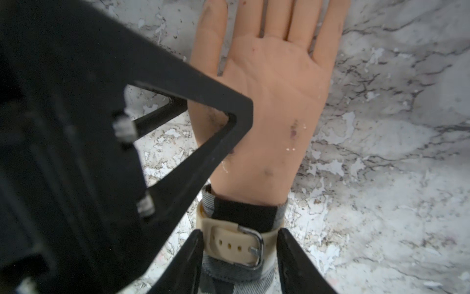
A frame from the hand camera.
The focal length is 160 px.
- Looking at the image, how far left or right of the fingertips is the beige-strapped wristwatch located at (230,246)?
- Should be 0.4 centimetres left.
